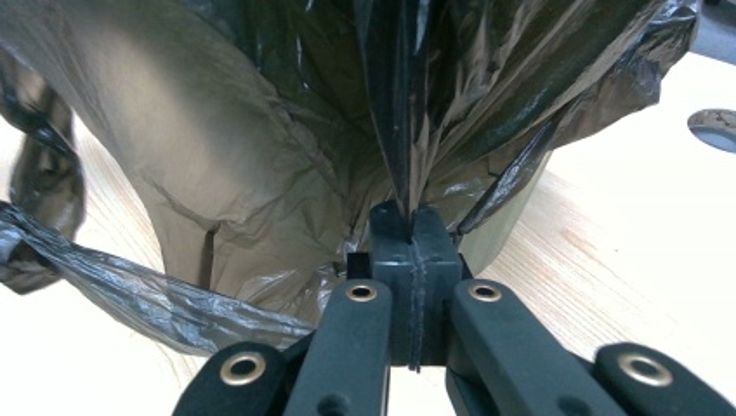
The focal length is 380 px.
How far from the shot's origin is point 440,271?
0.078 m

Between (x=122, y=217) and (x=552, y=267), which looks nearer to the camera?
(x=552, y=267)

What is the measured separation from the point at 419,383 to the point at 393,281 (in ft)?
0.407

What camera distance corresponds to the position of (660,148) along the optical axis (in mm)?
260

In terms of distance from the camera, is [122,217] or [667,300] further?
[122,217]

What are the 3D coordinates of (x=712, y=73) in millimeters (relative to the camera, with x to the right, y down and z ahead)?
(281, -109, 305)

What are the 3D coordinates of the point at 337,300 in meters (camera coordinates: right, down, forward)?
(-0.005, 0.017, 0.068)

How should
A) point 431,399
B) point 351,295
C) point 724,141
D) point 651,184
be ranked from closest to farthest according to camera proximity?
point 351,295, point 431,399, point 651,184, point 724,141

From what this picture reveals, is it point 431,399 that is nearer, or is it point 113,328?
point 431,399

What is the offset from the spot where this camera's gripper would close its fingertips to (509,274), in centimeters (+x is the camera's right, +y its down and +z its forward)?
(7.1, 3.1, 9.9)

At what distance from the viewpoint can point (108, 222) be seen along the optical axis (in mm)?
267

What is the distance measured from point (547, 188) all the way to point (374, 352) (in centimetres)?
22.7

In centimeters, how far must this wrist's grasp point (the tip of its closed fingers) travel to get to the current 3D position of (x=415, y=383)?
10.5

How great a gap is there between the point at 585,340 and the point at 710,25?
185.5 cm

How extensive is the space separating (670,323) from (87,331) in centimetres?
31.3

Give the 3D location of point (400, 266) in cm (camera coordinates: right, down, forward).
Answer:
(0.7, 1.2, 7.9)

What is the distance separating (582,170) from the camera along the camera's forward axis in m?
0.255

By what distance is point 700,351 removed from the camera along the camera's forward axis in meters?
0.178

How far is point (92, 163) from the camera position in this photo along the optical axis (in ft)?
1.025

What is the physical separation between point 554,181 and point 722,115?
0.150 meters

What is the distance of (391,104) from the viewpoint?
76 mm

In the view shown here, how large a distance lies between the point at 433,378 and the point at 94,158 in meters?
0.320

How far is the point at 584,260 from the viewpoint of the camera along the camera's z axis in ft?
0.698

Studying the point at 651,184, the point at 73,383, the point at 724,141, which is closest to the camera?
the point at 73,383

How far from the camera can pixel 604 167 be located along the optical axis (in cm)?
25.4

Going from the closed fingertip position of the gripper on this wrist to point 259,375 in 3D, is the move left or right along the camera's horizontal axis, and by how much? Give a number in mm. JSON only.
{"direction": "left", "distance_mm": 25}

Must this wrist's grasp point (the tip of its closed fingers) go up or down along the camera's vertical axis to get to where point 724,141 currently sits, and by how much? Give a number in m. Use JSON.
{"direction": "up", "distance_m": 0.053}
